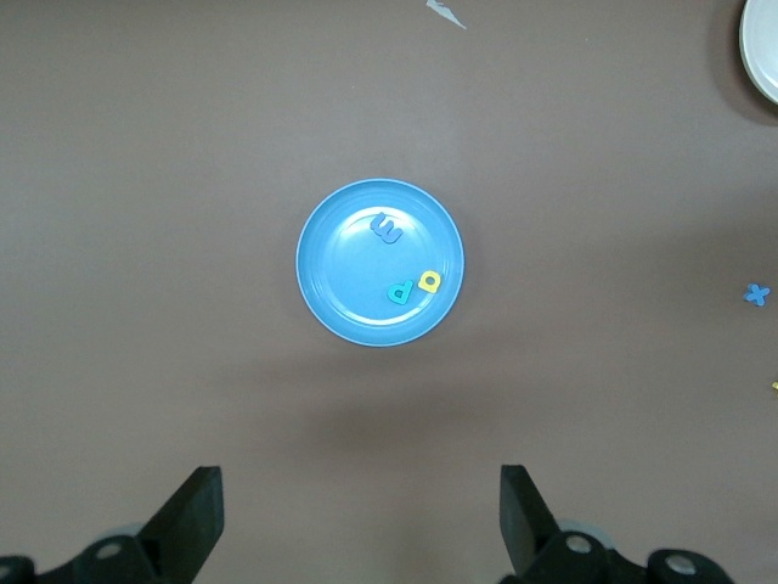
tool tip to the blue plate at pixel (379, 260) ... 42.3 centimeters
